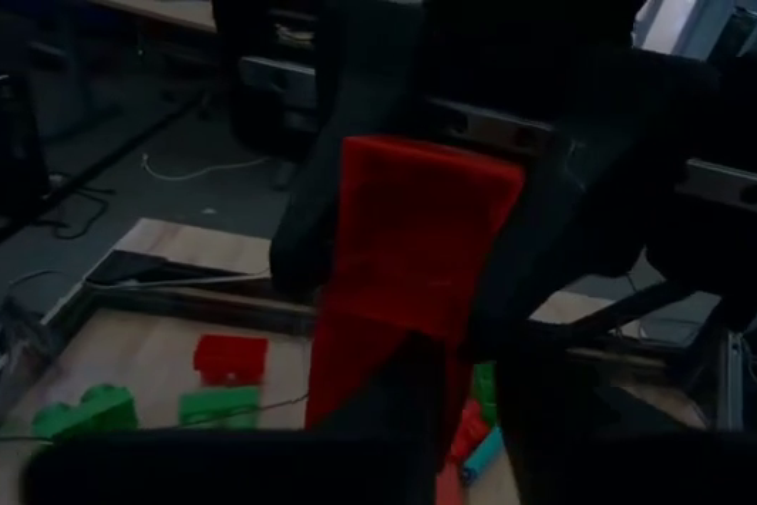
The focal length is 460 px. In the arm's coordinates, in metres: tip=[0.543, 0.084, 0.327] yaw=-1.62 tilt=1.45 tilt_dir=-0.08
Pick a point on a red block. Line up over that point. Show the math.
Red block: at (406, 285)
Where the gripper would land: (474, 340)
Offset right in the image ≈ -0.019 m
Offset up in the image ≈ -0.016 m (measured parallel to the ground, though from here the point appears above the landing spot)
Image right, in the arm's axes = (cos(yaw), sin(yaw)) = (cos(-1.62), sin(-1.62)) = (-0.049, -0.999)
Image up, in the arm's axes = (-sin(yaw), cos(yaw)) = (0.999, -0.049)
Move = offset right · image right + offset up · image up = -0.019 · (-0.049, -0.999) + (-0.016) · (0.999, -0.049) = (-0.015, 0.020) m
New position = tip + move = (0.543, 0.084) + (-0.015, 0.020) = (0.528, 0.104) m
Length of the move = √((-0.015)² + 0.020²) = 0.025 m
Lined up already (within 0.02 m)? 0.025 ≥ 0.02, so no
